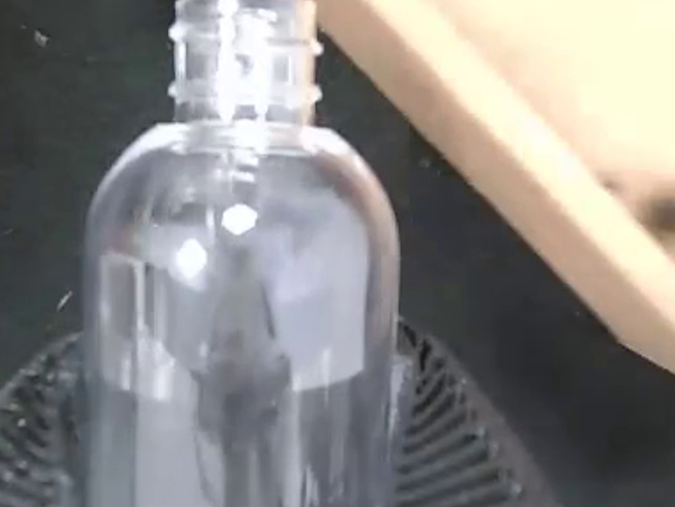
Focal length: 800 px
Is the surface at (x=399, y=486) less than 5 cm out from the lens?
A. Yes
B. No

B

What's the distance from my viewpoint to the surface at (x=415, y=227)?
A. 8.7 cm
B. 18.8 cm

B

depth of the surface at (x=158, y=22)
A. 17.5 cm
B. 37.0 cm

A

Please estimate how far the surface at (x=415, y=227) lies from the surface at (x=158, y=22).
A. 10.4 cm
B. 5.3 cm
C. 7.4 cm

C

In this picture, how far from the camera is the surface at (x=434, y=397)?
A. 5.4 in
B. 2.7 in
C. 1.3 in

A

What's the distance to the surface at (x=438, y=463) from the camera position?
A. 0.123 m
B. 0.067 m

A

